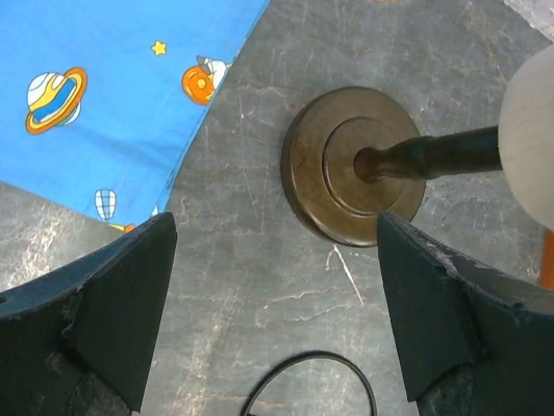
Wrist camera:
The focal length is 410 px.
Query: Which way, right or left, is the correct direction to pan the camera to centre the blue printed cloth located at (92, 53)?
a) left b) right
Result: a) left
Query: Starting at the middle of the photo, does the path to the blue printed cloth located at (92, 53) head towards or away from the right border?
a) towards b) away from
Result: b) away from
